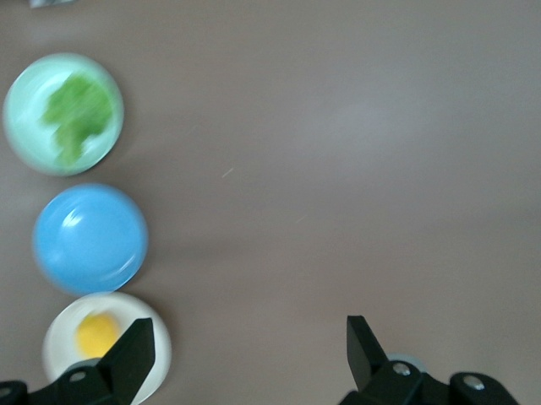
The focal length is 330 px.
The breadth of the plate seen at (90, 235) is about 19.6 centimeters.
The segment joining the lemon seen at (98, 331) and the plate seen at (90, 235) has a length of 16.9 centimeters.
